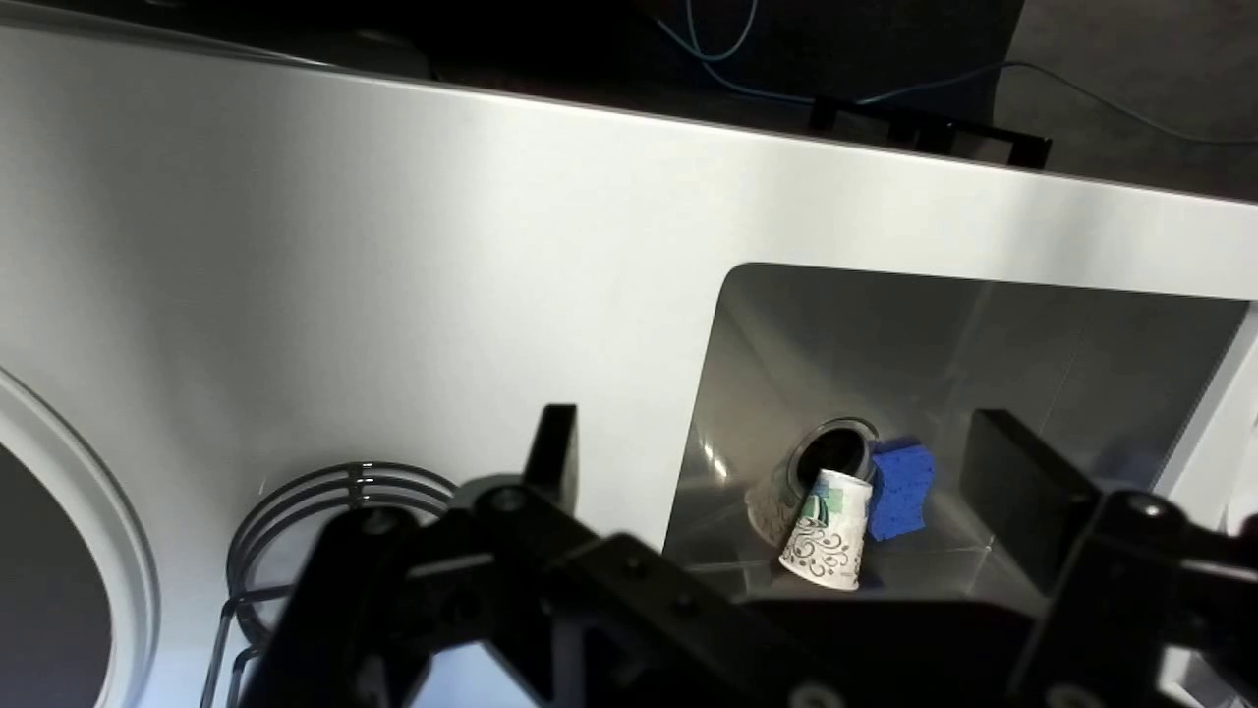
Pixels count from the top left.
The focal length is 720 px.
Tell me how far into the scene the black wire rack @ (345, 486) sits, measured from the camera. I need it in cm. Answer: The depth is 45 cm.
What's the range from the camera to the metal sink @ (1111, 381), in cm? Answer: It's about 72 cm away.
